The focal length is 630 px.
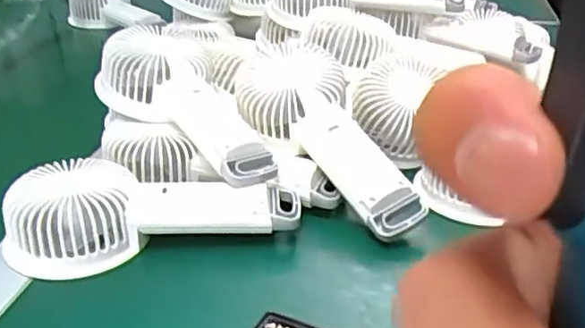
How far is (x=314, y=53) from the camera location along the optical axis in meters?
0.466

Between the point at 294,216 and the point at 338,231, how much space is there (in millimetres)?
40

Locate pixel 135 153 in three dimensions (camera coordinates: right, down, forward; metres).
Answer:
(-0.108, -0.007, 0.430)

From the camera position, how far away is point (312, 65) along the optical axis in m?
0.462

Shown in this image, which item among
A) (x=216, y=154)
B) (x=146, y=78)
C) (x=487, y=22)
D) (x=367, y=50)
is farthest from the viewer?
(x=487, y=22)

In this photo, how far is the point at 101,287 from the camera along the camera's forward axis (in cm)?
36.9

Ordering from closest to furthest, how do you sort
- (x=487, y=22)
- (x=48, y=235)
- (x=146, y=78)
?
(x=48, y=235)
(x=146, y=78)
(x=487, y=22)

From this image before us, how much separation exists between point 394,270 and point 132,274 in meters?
0.158

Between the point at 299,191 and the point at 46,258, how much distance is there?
0.161m

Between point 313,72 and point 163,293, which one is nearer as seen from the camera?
point 163,293

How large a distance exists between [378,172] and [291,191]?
0.195ft

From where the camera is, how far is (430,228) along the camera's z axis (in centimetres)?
41.4

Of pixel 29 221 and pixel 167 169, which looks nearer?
pixel 29 221

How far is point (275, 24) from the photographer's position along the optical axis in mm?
586

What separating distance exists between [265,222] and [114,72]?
0.163m

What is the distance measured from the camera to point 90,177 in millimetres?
390

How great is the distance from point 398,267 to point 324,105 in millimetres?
126

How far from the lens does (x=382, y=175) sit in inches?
15.81

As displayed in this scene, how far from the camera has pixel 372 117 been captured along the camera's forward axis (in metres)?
0.466

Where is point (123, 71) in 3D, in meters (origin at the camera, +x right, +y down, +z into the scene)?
(-0.120, -0.066, 0.447)

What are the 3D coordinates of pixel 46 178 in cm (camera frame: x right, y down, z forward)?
(-15.1, 0.9, 38.3)

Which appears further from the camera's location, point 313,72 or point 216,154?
point 313,72

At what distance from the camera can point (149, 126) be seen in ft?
1.480
